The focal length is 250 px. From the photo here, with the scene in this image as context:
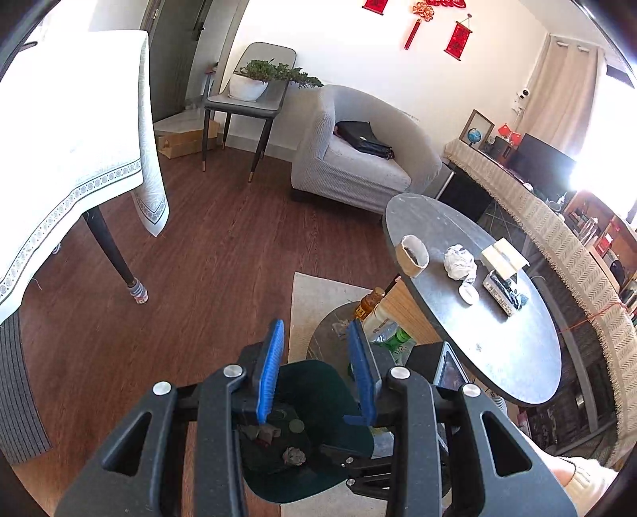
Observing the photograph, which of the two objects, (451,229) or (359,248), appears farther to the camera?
(359,248)

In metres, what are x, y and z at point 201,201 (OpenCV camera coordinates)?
(-0.547, -0.297, 1.053)

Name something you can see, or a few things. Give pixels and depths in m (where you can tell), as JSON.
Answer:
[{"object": "grey armchair", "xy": [358, 168], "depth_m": 1.093}, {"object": "plant stand", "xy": [243, 103], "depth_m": 1.037}, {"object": "paper cup", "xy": [412, 255]}, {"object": "small white cap", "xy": [468, 293], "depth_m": 0.276}, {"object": "cloth-covered table", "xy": [68, 131]}, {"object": "round dark table", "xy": [514, 350], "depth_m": 0.235}]

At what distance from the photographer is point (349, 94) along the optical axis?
1228 mm

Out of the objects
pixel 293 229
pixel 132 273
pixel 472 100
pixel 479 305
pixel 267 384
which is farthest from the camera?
pixel 472 100

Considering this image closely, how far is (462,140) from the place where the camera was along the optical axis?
4.772 ft

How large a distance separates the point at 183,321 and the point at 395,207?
2.115 ft

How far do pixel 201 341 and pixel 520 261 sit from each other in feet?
2.54

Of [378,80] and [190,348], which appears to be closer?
[190,348]

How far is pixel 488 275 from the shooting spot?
31.0cm

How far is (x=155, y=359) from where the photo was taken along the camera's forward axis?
1.723 ft

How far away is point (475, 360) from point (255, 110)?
1.29 m

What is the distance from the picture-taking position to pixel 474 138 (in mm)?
1361

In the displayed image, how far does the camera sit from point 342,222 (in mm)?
1310

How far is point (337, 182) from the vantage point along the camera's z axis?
1.15 metres

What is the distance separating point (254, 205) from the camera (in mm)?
1158

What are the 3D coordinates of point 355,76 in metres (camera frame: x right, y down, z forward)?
(0.256, -1.227, 1.241)

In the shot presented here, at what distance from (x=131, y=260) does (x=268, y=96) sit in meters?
1.20
